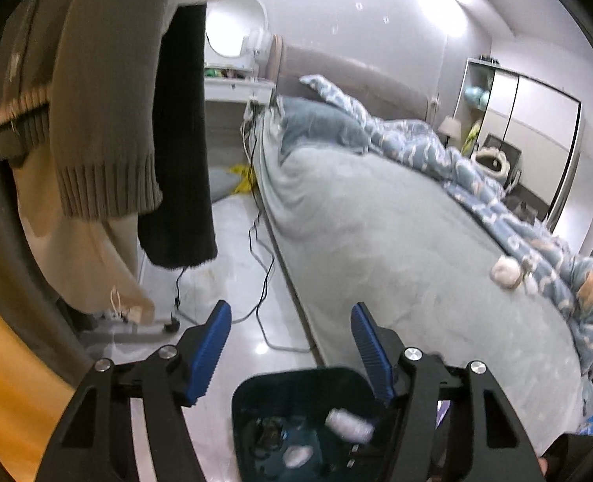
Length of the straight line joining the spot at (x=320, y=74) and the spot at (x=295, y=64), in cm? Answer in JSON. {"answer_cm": 19.1}
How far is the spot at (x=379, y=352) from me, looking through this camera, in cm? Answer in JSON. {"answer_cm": 7.9}
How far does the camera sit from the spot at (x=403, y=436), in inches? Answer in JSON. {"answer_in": 1.6}
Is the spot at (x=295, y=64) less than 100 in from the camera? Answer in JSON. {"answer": true}
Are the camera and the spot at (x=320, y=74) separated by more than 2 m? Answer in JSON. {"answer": false}
